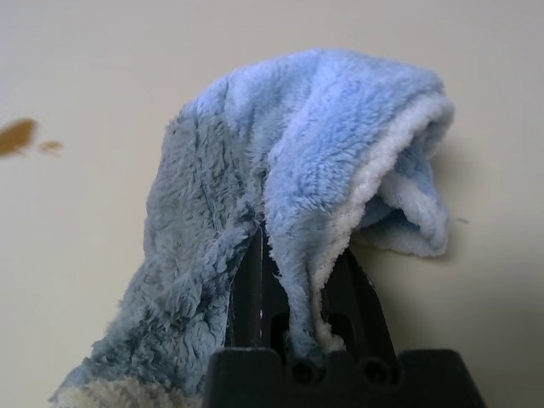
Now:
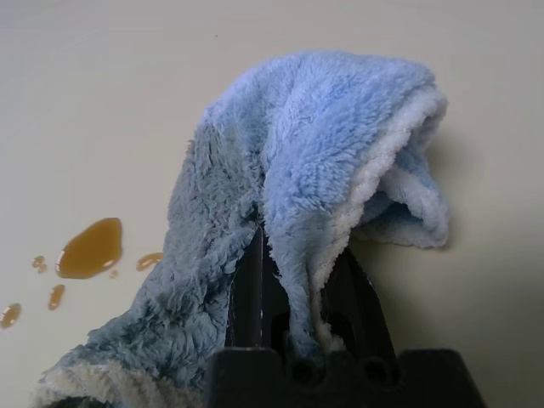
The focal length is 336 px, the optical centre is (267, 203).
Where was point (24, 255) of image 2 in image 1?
out of view
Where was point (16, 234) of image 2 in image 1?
out of view
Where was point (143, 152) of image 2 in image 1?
[53, 75]
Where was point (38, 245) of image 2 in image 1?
out of view
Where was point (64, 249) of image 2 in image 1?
out of view
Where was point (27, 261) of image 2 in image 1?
out of view
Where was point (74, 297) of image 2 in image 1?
out of view
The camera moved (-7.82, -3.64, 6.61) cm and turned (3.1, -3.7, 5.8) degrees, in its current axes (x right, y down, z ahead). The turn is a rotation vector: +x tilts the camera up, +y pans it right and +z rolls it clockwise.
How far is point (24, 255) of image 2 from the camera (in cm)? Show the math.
Match in image 1: out of view, so can't triangulate
Depth by eye ~ 18.6 cm
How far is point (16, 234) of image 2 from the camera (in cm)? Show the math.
Match in image 1: out of view, so can't triangulate
Depth by eye ~ 20.0 cm
